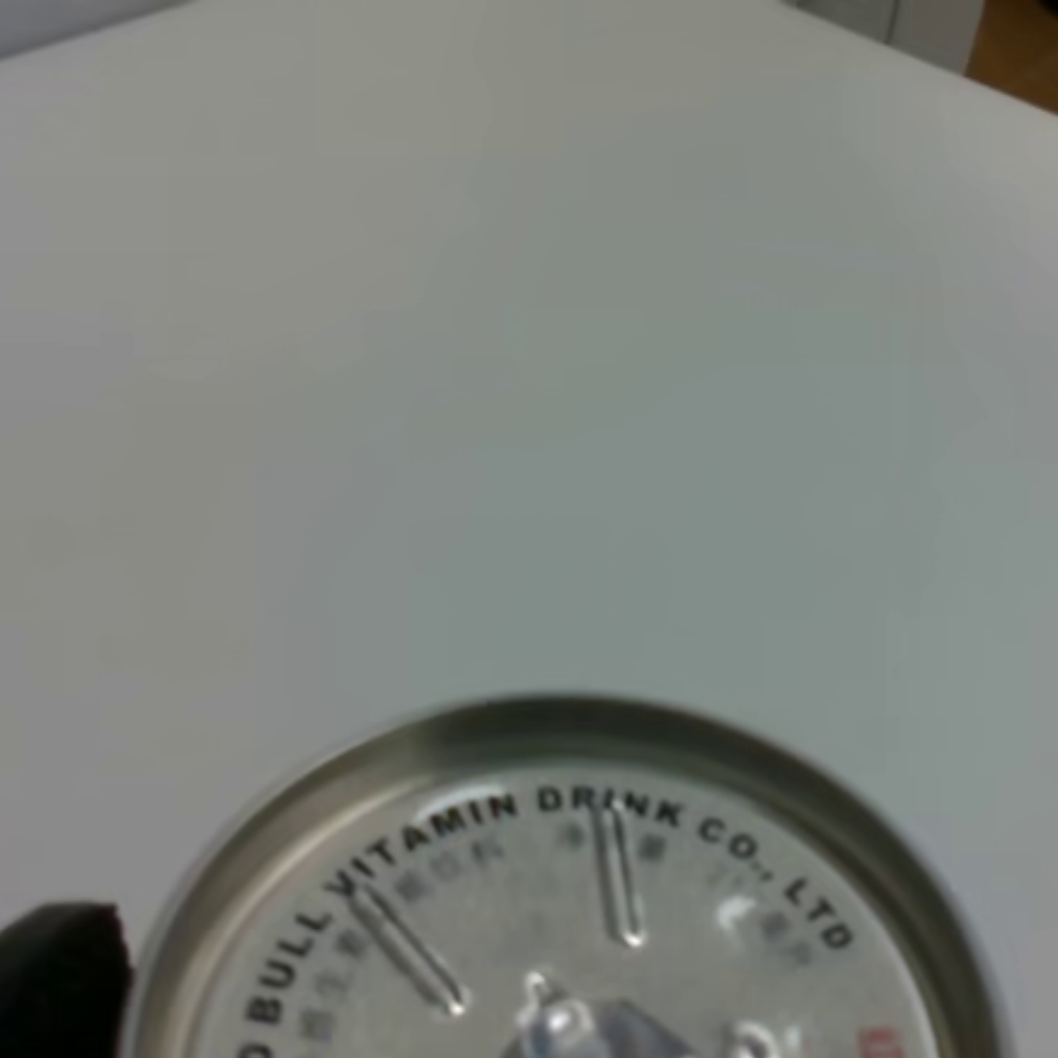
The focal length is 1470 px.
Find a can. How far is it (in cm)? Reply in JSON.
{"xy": [575, 945], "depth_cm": 10.2}
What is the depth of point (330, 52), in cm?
38.3
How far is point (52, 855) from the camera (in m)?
0.20
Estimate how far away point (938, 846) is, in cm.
22.4
